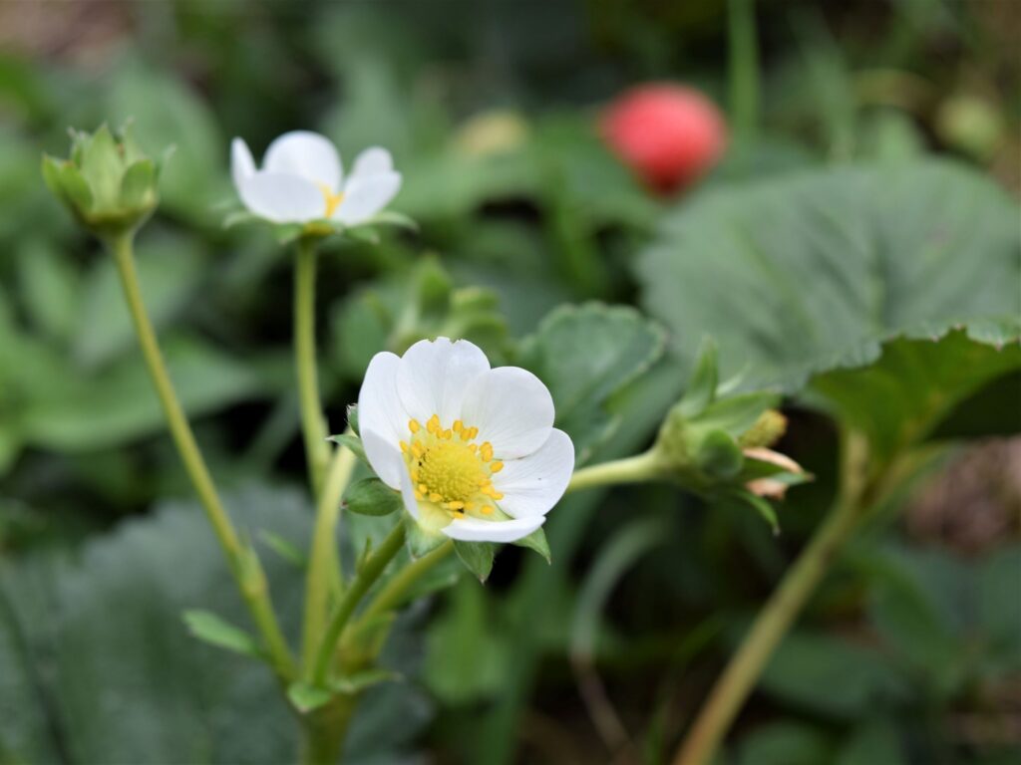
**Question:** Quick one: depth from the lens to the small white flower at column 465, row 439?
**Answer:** Approximately 19.4 cm

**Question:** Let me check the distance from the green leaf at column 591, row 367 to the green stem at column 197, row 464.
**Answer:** Approximately 5.1 cm

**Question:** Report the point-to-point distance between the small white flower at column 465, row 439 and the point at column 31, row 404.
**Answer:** Approximately 13.1 cm

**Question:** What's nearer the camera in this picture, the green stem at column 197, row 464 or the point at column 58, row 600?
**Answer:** The green stem at column 197, row 464

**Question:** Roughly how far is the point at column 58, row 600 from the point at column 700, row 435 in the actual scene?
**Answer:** Approximately 10.7 cm

